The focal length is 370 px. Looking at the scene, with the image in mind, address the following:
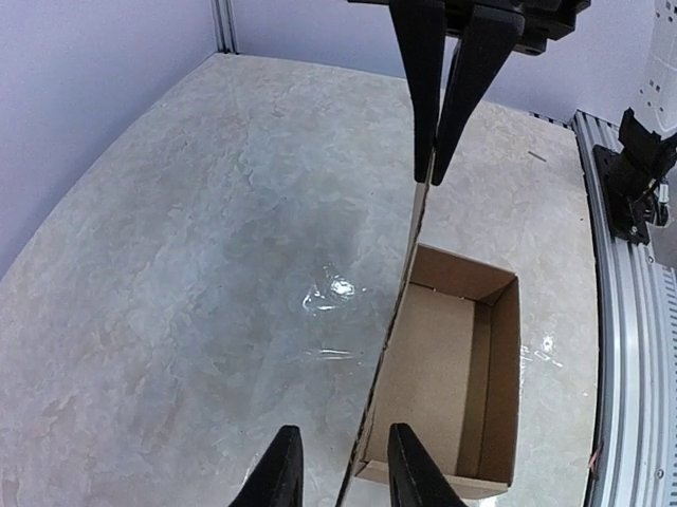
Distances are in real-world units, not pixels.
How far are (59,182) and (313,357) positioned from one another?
448 mm

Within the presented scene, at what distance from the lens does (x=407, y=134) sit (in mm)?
501

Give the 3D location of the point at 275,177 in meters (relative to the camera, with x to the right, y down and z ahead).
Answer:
(-0.078, -0.093, 0.447)

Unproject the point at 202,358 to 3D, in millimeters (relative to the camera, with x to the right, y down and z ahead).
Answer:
(-125, 95, 316)

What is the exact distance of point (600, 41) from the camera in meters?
0.46

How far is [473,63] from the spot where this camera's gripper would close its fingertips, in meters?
0.13

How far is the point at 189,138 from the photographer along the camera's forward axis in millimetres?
494

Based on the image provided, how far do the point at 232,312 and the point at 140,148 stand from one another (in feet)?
1.04

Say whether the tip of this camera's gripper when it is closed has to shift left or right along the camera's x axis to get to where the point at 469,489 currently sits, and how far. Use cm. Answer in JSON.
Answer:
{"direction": "right", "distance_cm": 8.0}

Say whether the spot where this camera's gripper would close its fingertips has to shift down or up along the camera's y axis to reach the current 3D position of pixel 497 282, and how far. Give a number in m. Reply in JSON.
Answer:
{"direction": "up", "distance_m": 0.026}

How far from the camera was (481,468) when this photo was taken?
24.0cm

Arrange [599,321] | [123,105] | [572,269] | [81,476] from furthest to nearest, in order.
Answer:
[123,105]
[572,269]
[599,321]
[81,476]

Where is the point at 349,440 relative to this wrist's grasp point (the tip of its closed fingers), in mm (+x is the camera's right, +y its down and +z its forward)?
(7, 102, 185)

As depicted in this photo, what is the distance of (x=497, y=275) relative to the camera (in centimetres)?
30.6

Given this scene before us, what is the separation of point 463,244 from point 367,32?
1.541 ft

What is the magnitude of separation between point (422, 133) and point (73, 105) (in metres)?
0.52

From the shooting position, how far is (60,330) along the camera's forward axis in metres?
0.32

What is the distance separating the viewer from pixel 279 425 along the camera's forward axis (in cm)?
28.5

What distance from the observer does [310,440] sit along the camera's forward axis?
27.8cm

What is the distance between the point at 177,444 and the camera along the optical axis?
0.884 ft

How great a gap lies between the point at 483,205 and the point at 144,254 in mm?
400

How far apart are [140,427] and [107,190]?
32.1cm

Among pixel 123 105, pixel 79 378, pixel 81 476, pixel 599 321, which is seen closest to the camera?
pixel 81 476

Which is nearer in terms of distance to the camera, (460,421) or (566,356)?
(460,421)

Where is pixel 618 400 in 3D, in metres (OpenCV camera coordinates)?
(0.283, 0.149, 0.285)

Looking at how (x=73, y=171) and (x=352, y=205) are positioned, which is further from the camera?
(x=73, y=171)

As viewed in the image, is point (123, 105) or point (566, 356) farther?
point (123, 105)
